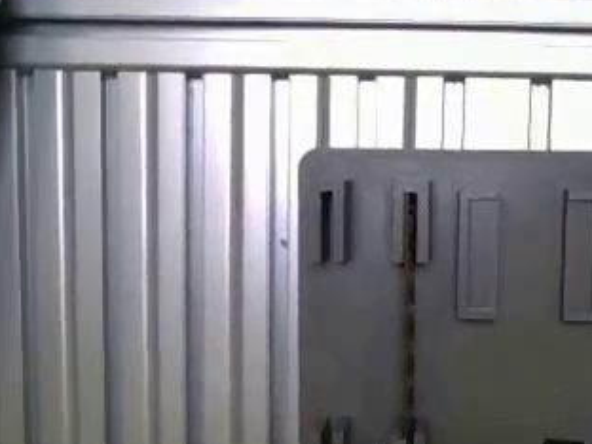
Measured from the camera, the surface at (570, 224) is 31.6 centimeters away.
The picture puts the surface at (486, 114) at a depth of 33.6 centimeters.
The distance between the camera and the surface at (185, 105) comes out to 36.3 centimeters.
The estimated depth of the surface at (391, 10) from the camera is 34.2 centimeters.
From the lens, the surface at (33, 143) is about 37.7 centimeters away.
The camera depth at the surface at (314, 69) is 35.0 centimeters.
